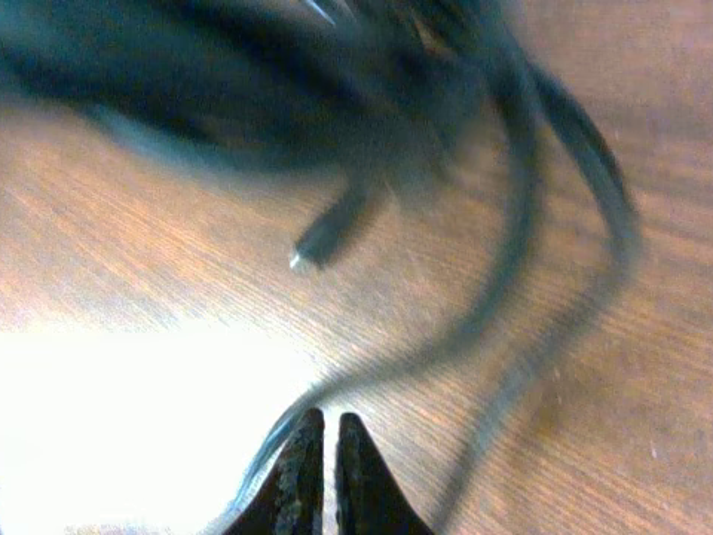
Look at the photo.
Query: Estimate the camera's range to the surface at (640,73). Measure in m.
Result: 0.165 m
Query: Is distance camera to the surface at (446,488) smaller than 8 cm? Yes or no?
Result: no
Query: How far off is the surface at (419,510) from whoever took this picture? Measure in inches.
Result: 6.8 in
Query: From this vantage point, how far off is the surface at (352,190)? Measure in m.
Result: 0.221 m
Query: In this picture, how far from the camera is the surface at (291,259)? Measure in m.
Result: 0.231 m
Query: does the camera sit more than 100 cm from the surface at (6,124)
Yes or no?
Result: no
